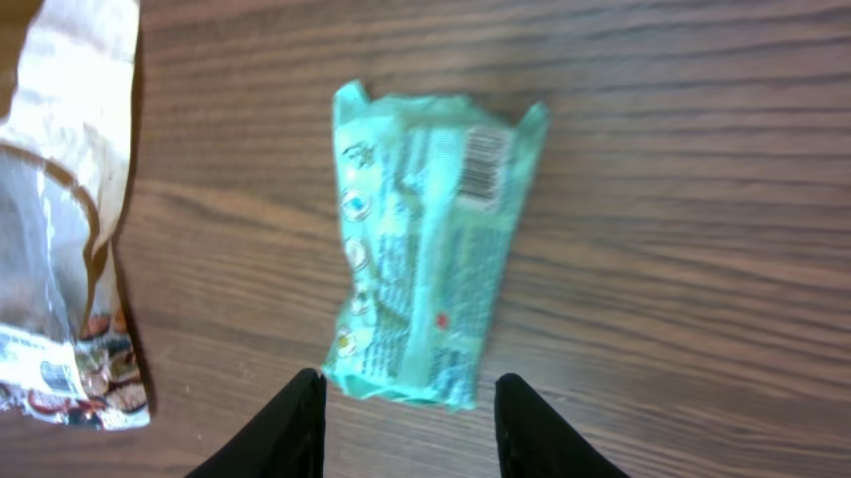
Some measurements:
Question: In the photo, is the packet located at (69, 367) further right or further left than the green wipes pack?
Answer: left

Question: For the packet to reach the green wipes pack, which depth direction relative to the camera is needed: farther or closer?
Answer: closer

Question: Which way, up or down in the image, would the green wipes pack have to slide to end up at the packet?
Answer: down

